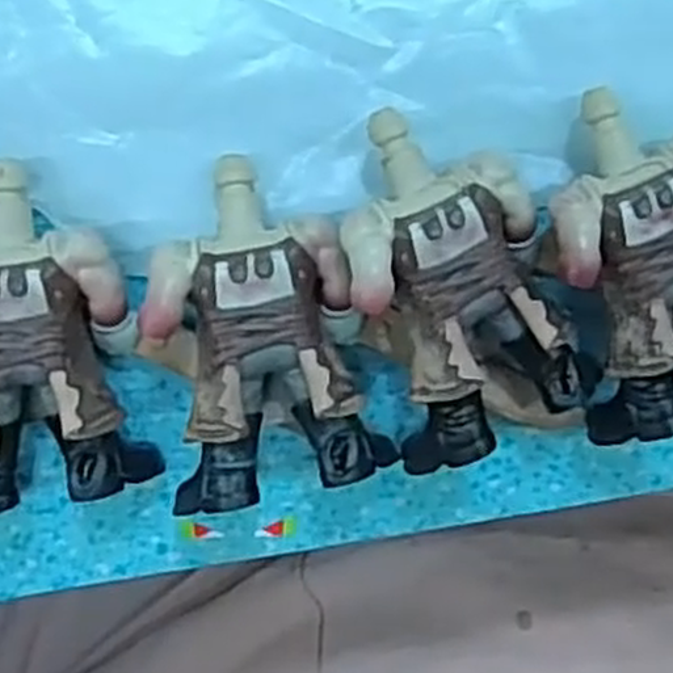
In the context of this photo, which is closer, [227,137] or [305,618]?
[227,137]

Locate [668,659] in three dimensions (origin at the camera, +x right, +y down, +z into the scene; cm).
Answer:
(9.2, 8.9, 28.8)

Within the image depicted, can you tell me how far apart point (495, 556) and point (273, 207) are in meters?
0.168

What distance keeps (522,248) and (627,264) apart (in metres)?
0.019

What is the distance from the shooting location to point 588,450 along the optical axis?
20.3 centimetres

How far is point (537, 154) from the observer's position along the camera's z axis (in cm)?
18.7

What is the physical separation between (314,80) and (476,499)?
0.087m

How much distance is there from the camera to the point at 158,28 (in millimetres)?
182

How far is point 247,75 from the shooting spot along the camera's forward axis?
0.184m

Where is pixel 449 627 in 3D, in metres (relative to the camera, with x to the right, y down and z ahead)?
(0.034, 0.084, 0.309)

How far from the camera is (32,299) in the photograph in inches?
7.12

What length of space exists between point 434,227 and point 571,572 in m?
0.171

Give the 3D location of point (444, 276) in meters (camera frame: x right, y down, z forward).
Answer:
(0.018, -0.010, 0.173)

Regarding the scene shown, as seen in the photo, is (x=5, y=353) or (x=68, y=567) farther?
(x=68, y=567)

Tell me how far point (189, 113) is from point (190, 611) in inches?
8.34

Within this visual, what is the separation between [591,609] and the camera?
0.299 meters

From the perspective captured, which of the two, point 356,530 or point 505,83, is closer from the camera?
point 505,83

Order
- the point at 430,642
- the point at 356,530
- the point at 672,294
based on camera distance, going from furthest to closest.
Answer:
the point at 430,642
the point at 356,530
the point at 672,294

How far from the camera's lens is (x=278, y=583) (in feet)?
1.106

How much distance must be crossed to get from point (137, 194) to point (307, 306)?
39 millimetres

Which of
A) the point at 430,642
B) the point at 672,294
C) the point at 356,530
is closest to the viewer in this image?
the point at 672,294

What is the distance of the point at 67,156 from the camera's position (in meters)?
0.189

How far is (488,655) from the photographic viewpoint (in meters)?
0.300
